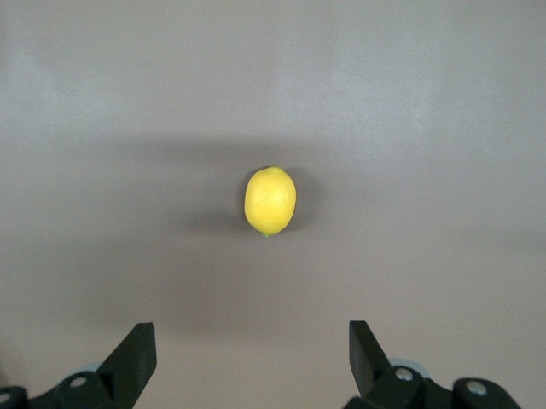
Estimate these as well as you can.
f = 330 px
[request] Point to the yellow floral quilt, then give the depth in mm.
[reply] Yellow floral quilt not visible
